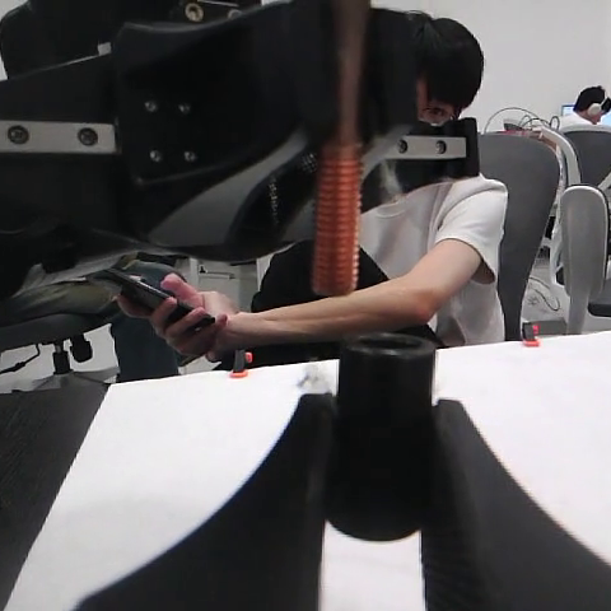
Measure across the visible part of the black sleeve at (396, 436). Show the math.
True span ≈ 1.6 cm
Endpoints: (337, 432), (432, 440)
Span in pixels = √((432 - 337)² + (440 - 432)²) = 95 px
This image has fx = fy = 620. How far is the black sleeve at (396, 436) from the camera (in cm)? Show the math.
Depth = focal length × true span / span in pixels = 620 × 1.6 / 95 = 10.4 cm
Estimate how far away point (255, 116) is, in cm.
12.6
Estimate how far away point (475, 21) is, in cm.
424.3
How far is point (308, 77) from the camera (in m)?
0.118
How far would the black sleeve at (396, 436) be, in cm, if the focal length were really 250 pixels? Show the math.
Depth = focal length × true span / span in pixels = 250 × 1.6 / 95 = 4.2 cm
